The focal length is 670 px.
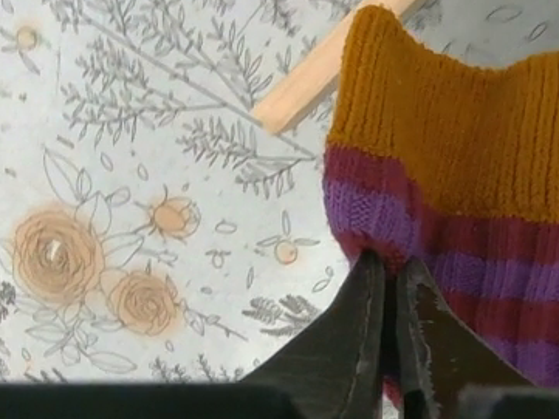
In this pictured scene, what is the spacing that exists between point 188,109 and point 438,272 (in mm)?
148

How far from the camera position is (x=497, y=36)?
0.742 feet

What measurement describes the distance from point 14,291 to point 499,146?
0.230 m

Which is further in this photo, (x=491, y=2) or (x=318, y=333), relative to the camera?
(x=491, y=2)

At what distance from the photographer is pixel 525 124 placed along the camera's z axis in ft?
0.456

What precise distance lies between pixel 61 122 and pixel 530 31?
185 mm

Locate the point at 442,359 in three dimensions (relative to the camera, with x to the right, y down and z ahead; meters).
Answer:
(0.021, 0.019, 0.085)

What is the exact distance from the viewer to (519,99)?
0.459ft

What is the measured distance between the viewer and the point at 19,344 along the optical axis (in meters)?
0.308

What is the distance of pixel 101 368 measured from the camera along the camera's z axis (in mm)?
299

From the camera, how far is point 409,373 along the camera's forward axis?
0.082 metres

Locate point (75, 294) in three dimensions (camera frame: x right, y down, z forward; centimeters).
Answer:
(-8.2, 3.5, 29.5)

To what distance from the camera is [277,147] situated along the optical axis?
0.258 meters

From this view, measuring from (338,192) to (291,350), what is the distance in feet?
0.172

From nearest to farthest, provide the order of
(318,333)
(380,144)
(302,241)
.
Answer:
1. (318,333)
2. (380,144)
3. (302,241)

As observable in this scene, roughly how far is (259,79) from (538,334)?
15.2 cm

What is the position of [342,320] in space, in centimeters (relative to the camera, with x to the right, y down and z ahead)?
(1.0, 1.7, 10.2)

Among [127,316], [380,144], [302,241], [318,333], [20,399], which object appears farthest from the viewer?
[127,316]

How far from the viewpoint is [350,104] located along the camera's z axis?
142 millimetres

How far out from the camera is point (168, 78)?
0.871 feet

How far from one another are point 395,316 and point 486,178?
51 millimetres

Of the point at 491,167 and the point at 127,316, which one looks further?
the point at 127,316

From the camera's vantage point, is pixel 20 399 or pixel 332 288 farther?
pixel 332 288
